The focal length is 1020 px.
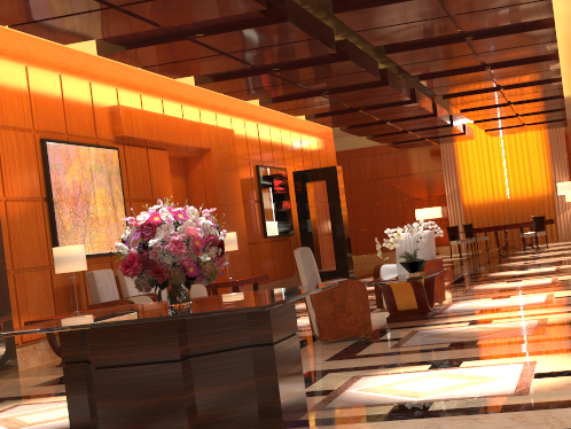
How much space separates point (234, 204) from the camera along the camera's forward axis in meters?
18.1

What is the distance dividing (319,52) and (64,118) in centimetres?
328

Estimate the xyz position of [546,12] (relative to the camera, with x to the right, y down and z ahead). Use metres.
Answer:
(2.97, -2.30, 11.51)

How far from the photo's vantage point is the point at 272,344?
225 inches

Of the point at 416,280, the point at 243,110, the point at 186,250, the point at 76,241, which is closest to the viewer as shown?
the point at 186,250

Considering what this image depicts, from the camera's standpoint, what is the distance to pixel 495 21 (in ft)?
38.5

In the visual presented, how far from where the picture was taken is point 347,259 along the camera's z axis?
71.0ft

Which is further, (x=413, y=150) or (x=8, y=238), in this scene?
(x=413, y=150)

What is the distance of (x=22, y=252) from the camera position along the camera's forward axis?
11421 mm

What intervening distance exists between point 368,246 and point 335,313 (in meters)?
23.6

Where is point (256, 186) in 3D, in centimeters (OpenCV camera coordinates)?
(-57, -55, 1992)

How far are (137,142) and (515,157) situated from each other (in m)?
19.5

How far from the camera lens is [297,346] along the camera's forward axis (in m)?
6.13

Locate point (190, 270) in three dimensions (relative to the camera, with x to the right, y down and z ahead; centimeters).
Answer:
(-55, 32, 591)

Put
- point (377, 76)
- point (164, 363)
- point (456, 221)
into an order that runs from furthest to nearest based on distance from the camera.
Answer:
point (456, 221) > point (377, 76) > point (164, 363)

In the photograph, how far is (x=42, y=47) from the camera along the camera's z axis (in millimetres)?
12524

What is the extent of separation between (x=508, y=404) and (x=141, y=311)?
218 cm

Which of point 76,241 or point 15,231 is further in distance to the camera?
point 76,241

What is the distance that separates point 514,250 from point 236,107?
11.6m

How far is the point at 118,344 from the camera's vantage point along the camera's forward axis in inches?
217

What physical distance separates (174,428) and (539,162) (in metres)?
27.7

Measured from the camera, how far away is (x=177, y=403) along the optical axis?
542 centimetres

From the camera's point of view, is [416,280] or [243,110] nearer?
[416,280]
